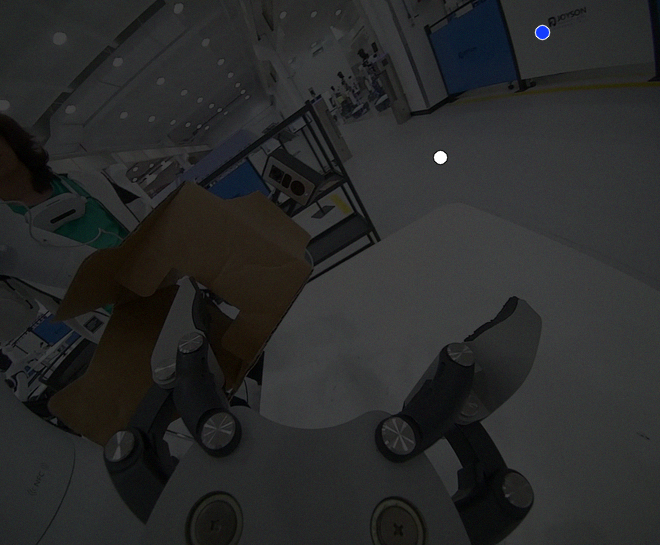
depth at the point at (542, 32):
193 cm
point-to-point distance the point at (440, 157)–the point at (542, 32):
135 cm
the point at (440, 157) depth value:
246 cm
